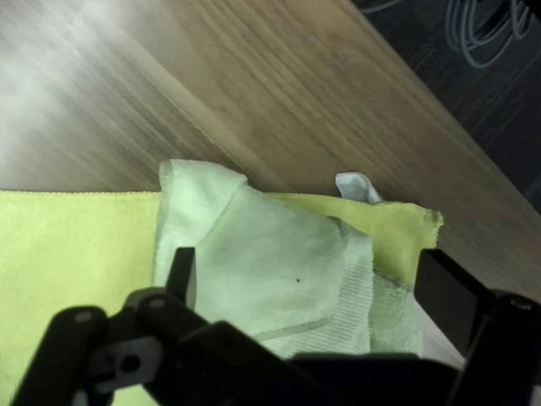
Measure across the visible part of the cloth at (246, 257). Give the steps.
True size ~ 12.5 cm
Edge pixels: (158, 217), (368, 314)
Size in pixels = sqrt((368 - 158)**2 + (314 - 217)**2) = 231 px
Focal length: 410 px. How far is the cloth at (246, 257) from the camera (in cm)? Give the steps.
Distance from the camera = focal length * true size / size in pixels = 410 * 12.5 / 231 = 22.2 cm
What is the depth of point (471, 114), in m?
1.068
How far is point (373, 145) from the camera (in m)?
0.259
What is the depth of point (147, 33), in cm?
22.7
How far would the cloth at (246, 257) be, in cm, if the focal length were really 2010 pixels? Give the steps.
Distance from the camera = focal length * true size / size in pixels = 2010 * 12.5 / 231 = 108.8 cm
